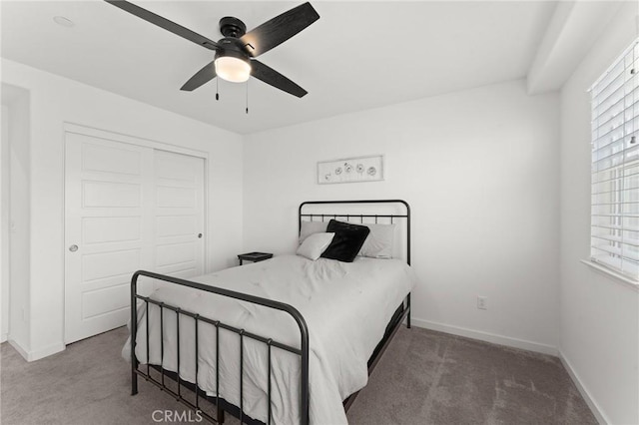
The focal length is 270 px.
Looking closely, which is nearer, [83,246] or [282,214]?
[83,246]

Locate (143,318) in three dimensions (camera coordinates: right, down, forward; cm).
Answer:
(-117, 71, 179)

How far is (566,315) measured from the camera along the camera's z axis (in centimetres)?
219

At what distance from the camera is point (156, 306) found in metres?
1.74

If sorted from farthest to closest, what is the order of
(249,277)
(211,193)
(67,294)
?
(211,193) → (67,294) → (249,277)

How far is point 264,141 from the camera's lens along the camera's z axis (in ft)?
13.6

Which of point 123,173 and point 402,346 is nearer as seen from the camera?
point 402,346

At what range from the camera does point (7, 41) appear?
1971mm

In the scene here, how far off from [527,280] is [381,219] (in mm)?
1463

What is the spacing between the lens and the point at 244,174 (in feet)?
14.4

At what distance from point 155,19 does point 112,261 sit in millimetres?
2613

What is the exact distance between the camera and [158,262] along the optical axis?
11.0ft

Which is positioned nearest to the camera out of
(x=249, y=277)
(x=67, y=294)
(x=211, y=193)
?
(x=249, y=277)

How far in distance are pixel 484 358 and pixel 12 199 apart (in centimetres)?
458

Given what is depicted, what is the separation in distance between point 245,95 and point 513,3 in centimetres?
234

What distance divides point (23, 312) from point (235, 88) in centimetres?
283

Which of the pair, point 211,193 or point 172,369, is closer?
point 172,369

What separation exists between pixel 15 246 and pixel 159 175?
4.72ft

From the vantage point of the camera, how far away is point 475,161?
8.74 feet

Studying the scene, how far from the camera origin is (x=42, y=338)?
236cm

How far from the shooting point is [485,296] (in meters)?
2.62

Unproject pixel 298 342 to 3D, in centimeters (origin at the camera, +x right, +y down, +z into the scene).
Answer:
(-9, 57, 118)

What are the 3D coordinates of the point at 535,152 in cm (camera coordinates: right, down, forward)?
(194, -54, 242)
